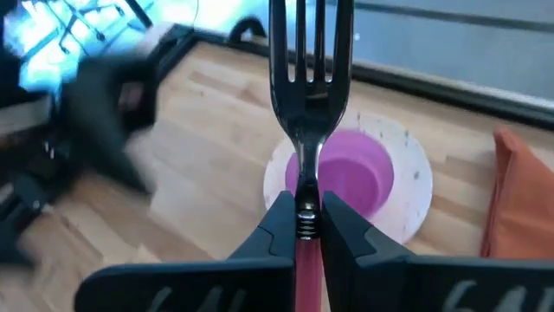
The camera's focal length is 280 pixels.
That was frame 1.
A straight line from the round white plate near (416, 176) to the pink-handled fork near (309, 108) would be 11.1 in long.
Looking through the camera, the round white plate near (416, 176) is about 13.2 in away.
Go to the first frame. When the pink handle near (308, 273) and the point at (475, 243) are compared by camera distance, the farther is the point at (475, 243).
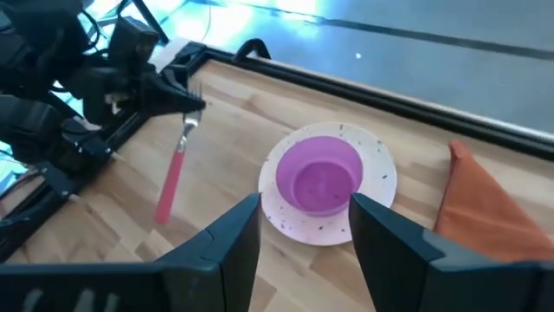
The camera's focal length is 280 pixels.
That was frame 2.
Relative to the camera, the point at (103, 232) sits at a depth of 20.1 in.
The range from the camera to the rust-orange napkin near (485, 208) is 13.4 in.
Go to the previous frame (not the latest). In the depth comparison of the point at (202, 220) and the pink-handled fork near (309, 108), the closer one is the pink-handled fork near (309, 108).
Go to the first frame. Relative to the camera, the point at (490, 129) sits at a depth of 13.7 in.
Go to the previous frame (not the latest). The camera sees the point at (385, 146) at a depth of 14.6 in.
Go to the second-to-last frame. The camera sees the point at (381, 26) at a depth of 74.0 in.
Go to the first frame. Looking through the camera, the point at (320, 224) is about 3.8 in away.
